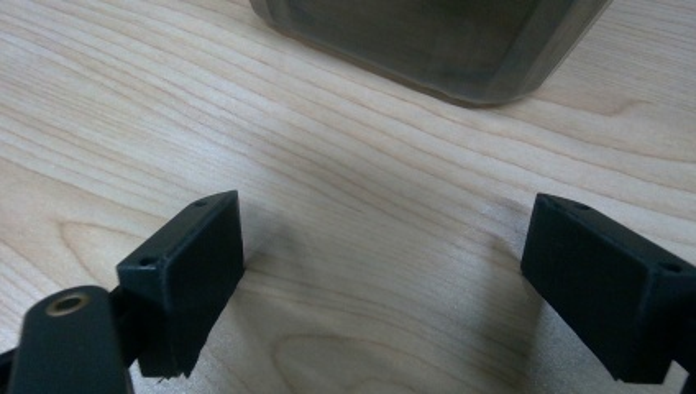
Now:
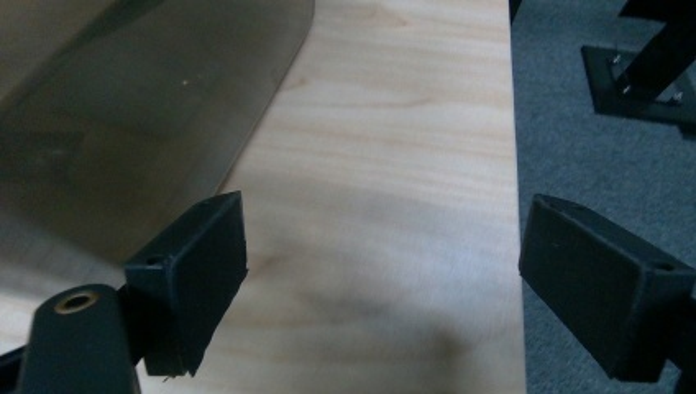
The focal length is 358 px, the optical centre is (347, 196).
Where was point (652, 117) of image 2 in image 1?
out of view
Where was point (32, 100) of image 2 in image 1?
out of view
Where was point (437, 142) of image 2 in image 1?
out of view
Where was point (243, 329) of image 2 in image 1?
[622, 151]
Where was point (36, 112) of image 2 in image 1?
out of view
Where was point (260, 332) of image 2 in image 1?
[641, 157]
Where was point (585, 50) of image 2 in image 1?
out of view
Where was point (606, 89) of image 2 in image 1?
out of view
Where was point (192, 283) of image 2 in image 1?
on the gripper
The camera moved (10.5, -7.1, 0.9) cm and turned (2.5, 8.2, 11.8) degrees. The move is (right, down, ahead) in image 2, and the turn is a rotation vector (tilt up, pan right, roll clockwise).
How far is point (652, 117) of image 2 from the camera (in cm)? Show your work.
Match in image 1: out of view, so can't triangulate
Estimated depth ~ 104.1 cm
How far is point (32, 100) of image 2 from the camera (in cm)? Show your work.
Match in image 1: out of view, so can't triangulate
Estimated depth ~ 17.3 cm
